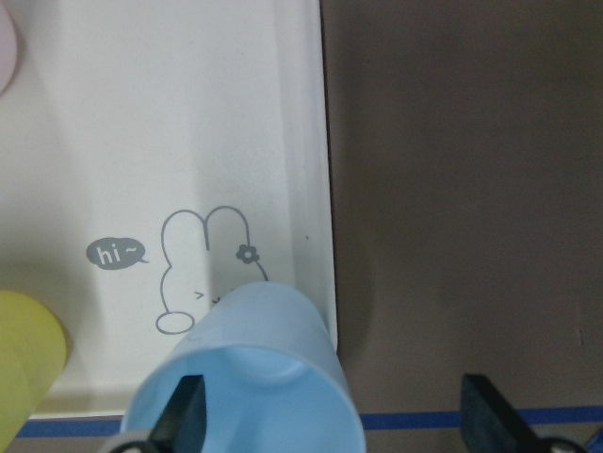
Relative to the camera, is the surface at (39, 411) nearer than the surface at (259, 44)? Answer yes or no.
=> no
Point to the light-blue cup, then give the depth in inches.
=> (255, 377), 8.5 in
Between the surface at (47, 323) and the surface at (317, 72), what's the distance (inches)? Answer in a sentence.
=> The distance from the surface at (47, 323) to the surface at (317, 72) is 6.7 in.
